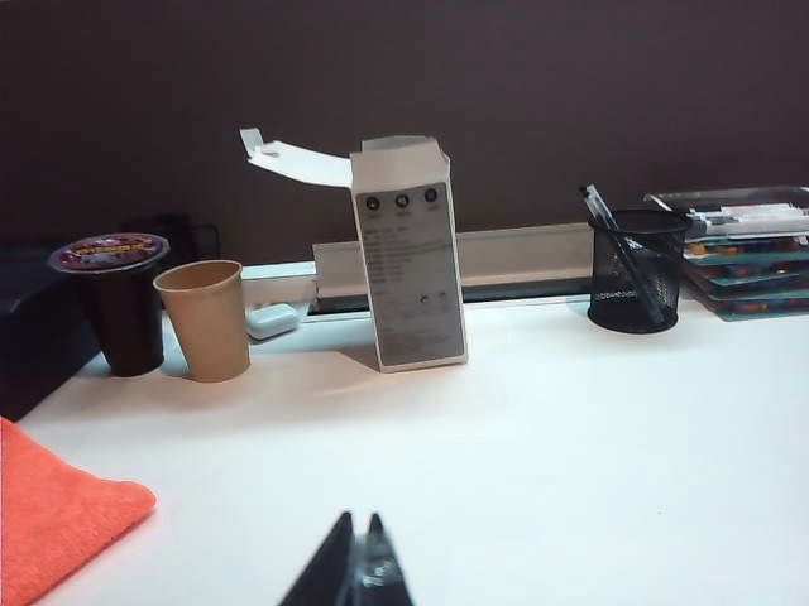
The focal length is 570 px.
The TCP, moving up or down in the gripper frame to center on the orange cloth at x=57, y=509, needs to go 21 cm down.
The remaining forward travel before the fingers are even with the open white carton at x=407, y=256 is 36 cm.
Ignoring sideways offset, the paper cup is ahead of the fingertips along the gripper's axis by 36 cm.
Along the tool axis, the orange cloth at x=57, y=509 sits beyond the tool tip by 19 cm.
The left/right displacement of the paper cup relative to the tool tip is 17 cm left.
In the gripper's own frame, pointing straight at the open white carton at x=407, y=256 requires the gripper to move down.
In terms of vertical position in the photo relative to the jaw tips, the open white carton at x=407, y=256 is further up.
